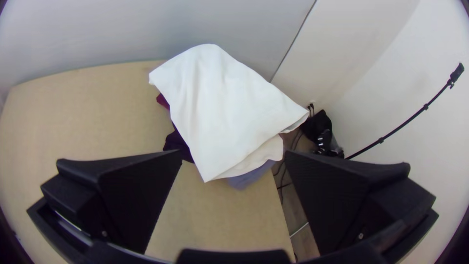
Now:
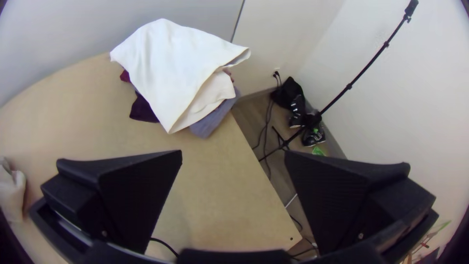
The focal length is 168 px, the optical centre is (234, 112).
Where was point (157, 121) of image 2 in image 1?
[192, 162]
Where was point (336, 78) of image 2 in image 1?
[367, 121]
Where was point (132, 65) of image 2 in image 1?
[175, 101]
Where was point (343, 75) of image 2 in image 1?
[374, 119]
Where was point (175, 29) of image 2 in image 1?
[230, 65]
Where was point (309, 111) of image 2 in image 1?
[333, 148]
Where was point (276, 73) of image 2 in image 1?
[311, 105]
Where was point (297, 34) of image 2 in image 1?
[340, 71]
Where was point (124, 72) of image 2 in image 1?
[162, 94]
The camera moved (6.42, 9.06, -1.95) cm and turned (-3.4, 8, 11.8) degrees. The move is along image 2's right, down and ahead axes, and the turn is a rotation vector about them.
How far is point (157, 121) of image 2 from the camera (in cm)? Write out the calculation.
Same point in image 1: (192, 162)
Lens distortion: too large to triangulate
Depth by eye ≈ 37.2 cm
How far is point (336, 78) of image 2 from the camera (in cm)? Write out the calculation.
Same point in image 1: (367, 121)
Lens distortion: too large to triangulate
Depth by eye ≈ 134.5 cm
